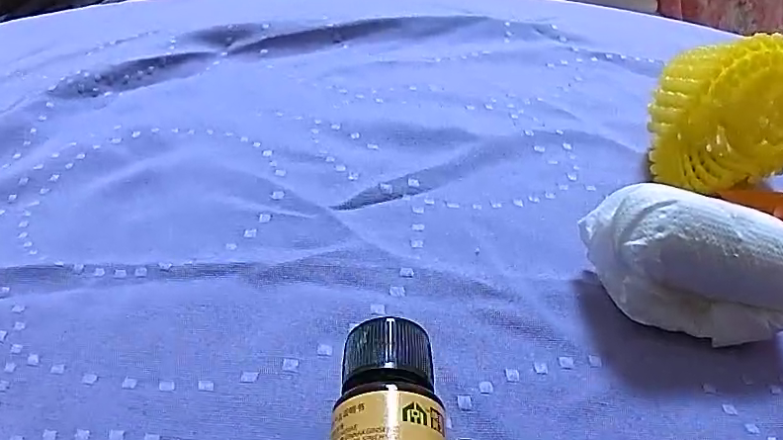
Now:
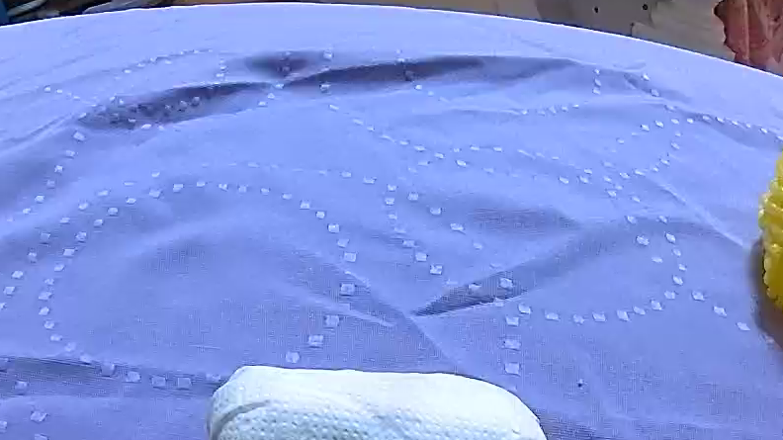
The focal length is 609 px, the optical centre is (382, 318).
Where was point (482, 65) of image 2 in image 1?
[403, 25]
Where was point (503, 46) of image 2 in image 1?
[423, 9]
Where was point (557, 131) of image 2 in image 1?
[466, 72]
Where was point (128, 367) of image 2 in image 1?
[94, 265]
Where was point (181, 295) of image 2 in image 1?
[138, 210]
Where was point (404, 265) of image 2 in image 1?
[326, 175]
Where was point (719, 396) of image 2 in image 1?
hidden
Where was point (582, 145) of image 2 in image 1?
[489, 81]
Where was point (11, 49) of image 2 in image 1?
out of view
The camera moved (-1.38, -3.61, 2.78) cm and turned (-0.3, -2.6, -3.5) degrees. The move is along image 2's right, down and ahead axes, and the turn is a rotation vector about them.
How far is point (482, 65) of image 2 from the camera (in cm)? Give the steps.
Match in image 1: (403, 25)
Lens distortion: too large to triangulate
Depth by eye ≈ 26.8 cm
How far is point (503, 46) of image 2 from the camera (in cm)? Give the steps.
Match in image 1: (423, 9)
Lens distortion: too large to triangulate
Depth by eye ≈ 28.4 cm
